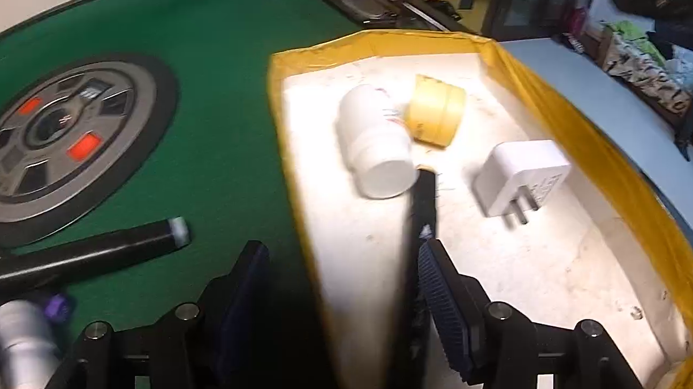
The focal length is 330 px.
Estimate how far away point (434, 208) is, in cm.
15.8
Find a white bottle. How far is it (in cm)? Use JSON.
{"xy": [375, 142], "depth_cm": 16.0}
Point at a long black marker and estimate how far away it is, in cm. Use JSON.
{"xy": [413, 308], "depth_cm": 12.4}
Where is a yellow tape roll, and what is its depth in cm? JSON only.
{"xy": [437, 118], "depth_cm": 18.2}
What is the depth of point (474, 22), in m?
1.530
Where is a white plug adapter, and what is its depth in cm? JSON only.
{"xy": [523, 179], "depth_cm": 15.2}
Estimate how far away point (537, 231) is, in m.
0.166
